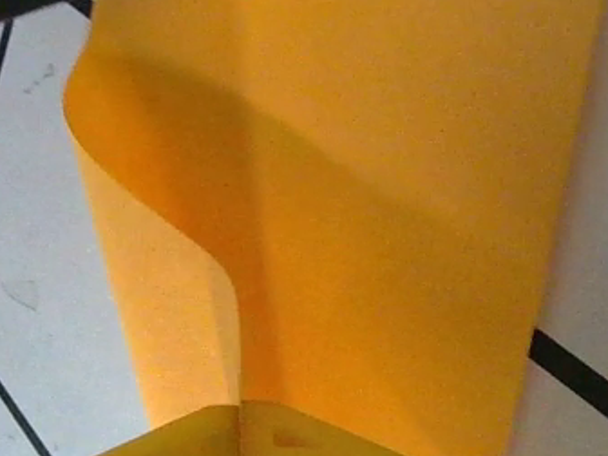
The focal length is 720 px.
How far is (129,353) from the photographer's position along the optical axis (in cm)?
14.7

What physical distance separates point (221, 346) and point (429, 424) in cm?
4.1

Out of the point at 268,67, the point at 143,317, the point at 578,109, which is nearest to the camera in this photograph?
the point at 578,109

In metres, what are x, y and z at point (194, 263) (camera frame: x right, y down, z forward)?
(-0.020, 0.006, 0.132)

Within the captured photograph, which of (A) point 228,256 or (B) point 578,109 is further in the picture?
(A) point 228,256

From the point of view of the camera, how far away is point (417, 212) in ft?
0.342

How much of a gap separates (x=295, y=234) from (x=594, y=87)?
0.050 meters

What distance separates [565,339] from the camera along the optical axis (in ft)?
0.313

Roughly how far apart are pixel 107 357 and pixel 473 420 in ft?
0.266

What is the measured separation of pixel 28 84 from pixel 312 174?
0.274ft

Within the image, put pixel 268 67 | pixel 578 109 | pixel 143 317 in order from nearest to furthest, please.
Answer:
pixel 578 109 < pixel 268 67 < pixel 143 317

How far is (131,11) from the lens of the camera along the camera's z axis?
0.132m

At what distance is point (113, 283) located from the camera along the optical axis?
14.8 centimetres

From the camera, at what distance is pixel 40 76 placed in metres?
0.156

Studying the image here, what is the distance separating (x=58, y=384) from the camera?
164mm

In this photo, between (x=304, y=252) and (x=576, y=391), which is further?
(x=304, y=252)

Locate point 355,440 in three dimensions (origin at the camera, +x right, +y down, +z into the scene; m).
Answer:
(0.005, 0.023, 0.080)

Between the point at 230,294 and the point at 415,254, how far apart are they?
0.037 meters

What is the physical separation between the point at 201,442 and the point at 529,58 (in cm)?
6.1

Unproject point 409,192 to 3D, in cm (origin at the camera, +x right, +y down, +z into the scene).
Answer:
(1.5, -0.5, 10.5)

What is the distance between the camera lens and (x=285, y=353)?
0.122 meters

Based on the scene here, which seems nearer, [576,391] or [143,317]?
[576,391]

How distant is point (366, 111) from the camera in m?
0.106
